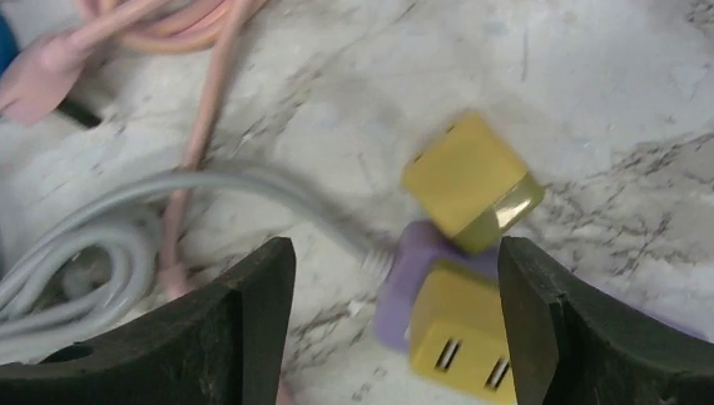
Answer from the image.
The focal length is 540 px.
Query: Checking: how far is pixel 173,272 from my camera right now?
A: 251 mm
B: 166 mm
Result: A: 251 mm
Query: does the camera sit more than 340 mm from pixel 84,223
A: Yes
B: No
Result: B: No
Query: What's the range from the camera to pixel 321,388?
A: 277 mm
B: 546 mm
Result: A: 277 mm
Query: depth of pixel 46,72
A: 141 mm
B: 212 mm
C: 62 mm
D: 94 mm
Result: B: 212 mm
